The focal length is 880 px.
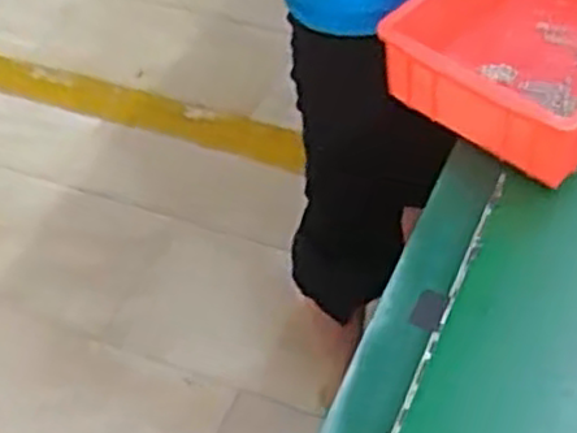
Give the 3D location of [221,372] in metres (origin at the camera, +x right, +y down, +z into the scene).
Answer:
(-0.112, 0.263, 1.486)

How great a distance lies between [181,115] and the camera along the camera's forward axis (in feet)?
6.214

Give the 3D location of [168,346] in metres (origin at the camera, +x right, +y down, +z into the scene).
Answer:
(-0.205, 0.224, 1.528)

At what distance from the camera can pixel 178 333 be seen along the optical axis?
5.079 ft

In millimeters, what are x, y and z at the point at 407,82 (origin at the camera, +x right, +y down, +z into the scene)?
(104, -117, 759)

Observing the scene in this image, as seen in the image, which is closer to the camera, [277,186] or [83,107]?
[277,186]

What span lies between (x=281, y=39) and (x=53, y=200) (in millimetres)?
622

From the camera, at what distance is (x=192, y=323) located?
156.0cm

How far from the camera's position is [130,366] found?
1511mm

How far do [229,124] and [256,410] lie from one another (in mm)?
664

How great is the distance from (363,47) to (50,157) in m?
1.108

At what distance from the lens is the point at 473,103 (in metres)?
0.718

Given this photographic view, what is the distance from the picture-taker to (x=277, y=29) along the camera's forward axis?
201.8 centimetres

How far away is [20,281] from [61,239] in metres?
0.112

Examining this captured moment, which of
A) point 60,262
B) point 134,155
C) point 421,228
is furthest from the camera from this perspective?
point 134,155

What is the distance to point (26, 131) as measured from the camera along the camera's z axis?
189.1 cm

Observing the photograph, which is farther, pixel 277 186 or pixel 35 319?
pixel 277 186

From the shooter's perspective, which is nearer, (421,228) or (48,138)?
(421,228)

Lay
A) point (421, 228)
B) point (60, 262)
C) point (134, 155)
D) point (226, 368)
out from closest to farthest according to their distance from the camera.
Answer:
point (421, 228) < point (226, 368) < point (60, 262) < point (134, 155)

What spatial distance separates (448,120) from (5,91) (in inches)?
57.39

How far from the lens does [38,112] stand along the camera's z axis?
1.932 m

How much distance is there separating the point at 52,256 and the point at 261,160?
45.8cm

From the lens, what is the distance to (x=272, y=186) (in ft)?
5.839
